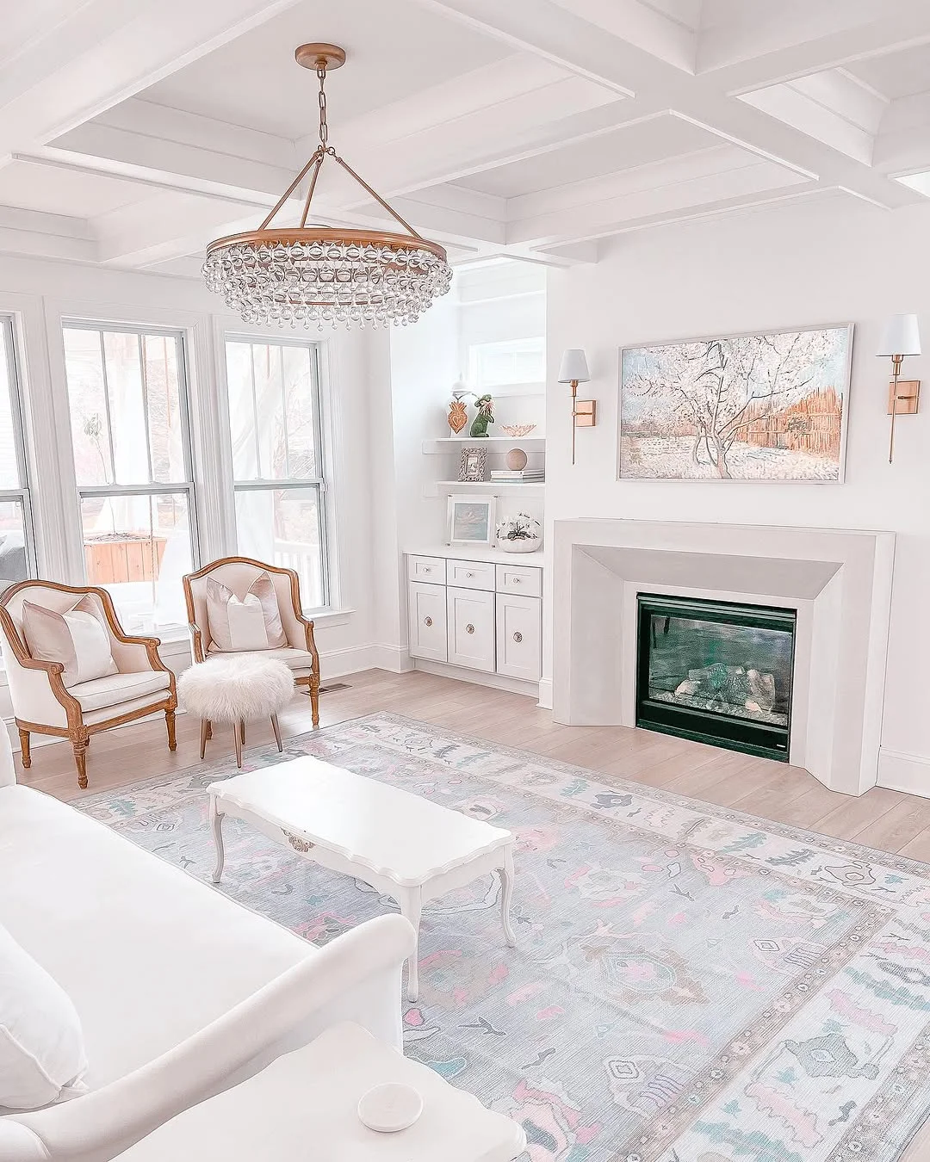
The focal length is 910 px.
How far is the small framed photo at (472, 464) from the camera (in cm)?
649.6
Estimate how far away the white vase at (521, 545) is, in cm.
591.4
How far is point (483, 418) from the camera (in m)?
6.359
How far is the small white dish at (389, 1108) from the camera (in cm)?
131.2
